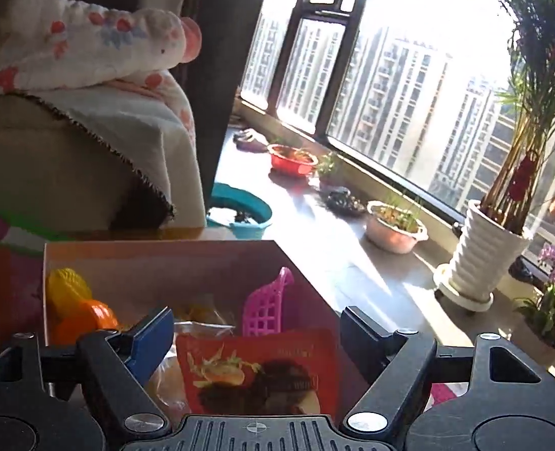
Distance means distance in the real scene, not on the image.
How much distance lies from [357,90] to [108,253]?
260.1 cm

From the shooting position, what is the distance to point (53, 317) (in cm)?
20.9

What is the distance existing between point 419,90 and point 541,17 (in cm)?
104.4

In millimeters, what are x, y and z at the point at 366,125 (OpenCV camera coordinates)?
(627, -694, 2539)

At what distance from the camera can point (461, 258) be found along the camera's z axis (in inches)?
59.69

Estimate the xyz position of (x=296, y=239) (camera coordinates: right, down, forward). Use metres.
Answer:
(0.088, 0.064, 1.741)

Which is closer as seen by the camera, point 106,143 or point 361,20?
point 106,143

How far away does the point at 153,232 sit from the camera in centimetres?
41.9

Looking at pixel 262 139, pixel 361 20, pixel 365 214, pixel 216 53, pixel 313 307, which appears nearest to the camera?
pixel 313 307

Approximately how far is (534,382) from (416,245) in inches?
81.99

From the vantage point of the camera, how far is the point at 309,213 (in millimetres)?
2040

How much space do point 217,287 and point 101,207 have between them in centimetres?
17.0

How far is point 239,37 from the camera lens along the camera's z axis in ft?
3.012

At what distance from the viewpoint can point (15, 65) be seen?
12.81 inches

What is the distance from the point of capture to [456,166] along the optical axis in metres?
2.055

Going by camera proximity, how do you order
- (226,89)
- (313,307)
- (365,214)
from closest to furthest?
(313,307)
(226,89)
(365,214)

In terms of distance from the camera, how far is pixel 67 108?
12.88 inches

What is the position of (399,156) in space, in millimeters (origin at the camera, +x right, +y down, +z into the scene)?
(797, -448, 2366)

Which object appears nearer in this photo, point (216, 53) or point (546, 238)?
point (216, 53)

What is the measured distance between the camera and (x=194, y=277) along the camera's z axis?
30.7 cm

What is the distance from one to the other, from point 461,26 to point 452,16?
9.1cm

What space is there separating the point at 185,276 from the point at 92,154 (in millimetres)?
163

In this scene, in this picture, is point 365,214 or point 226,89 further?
point 365,214
